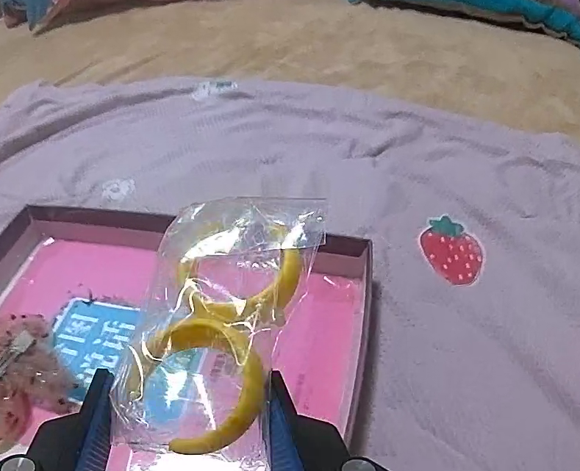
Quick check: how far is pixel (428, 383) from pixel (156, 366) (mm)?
209 millimetres.
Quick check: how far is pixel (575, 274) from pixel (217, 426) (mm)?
350 millimetres.
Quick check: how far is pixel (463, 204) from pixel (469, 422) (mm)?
210 millimetres.
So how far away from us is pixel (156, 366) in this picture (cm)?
11.5 centimetres.
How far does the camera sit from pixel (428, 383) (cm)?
27.0 centimetres.
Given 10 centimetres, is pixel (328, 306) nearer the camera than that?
Nope.
